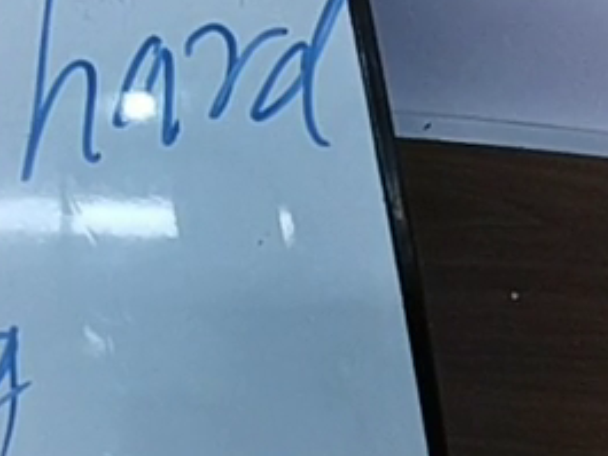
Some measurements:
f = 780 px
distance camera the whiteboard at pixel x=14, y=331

Maybe 20.8 centimeters.

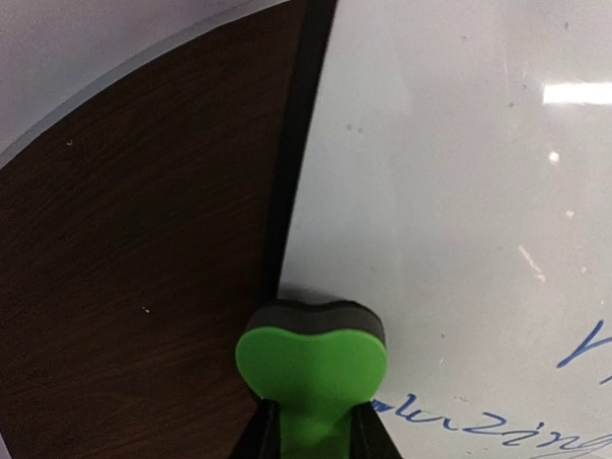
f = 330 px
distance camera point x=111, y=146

Maybe 21.5 centimeters.

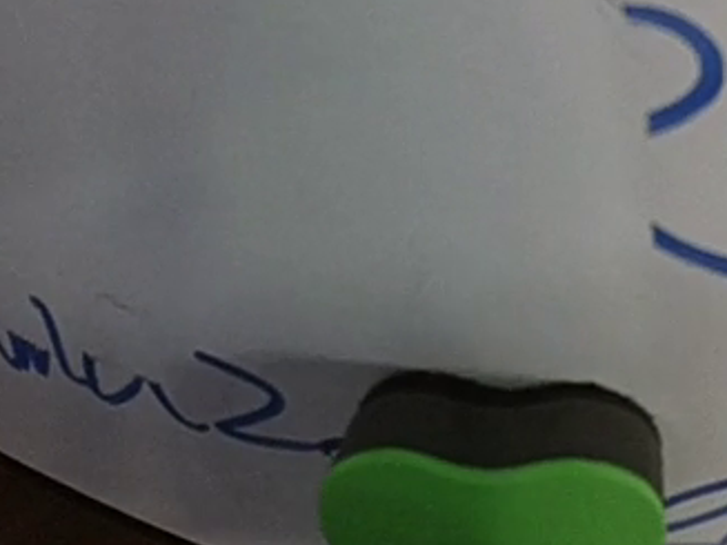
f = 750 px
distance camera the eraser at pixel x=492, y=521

Maybe 7.5 centimeters.

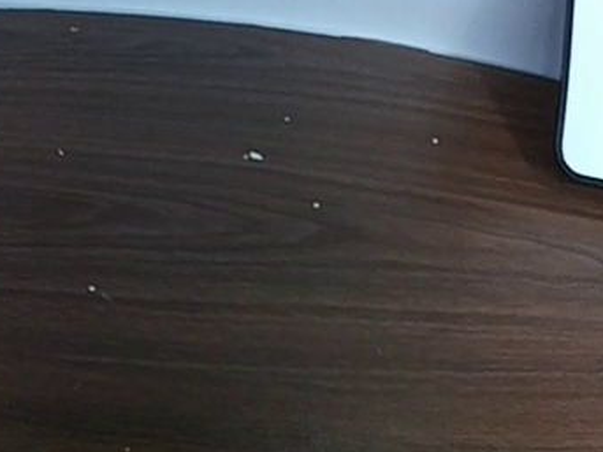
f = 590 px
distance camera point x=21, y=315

Maybe 27.9 centimeters.

